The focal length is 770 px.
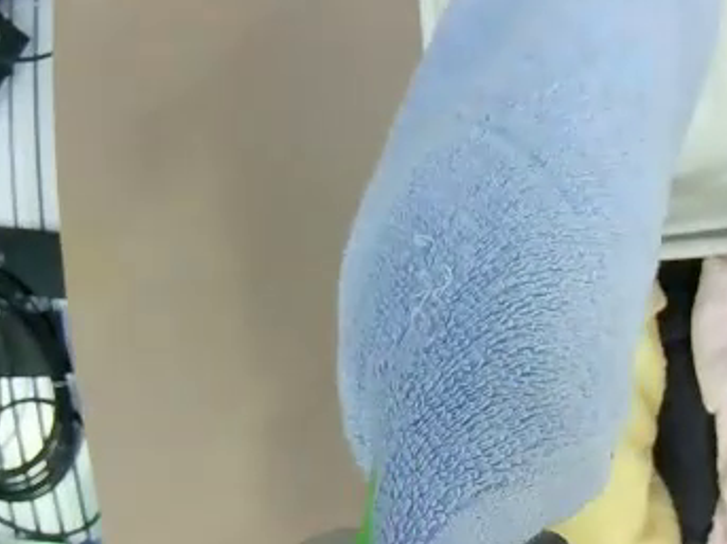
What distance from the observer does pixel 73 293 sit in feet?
1.700

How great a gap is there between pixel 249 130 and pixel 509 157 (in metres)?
0.409

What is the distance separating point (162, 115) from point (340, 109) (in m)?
0.122

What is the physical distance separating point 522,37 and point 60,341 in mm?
647

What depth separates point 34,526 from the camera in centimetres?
70.2

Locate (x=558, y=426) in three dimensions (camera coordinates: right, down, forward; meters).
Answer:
(0.024, 0.019, 0.092)

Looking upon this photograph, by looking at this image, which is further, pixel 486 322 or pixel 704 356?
pixel 704 356

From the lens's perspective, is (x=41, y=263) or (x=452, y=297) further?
(x=41, y=263)

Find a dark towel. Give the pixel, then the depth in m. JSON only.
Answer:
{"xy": [683, 437], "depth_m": 0.392}

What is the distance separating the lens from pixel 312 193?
1.603 feet

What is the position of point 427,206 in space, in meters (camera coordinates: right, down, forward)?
(0.009, -0.009, 0.105)

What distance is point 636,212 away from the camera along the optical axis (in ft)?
0.326

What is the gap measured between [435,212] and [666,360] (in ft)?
1.078

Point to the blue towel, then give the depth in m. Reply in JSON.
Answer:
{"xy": [516, 267], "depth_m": 0.096}

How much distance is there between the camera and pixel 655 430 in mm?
388

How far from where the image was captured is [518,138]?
0.333ft

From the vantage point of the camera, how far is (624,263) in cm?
9.8

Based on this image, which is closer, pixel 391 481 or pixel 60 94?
pixel 391 481

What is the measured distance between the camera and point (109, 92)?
502mm
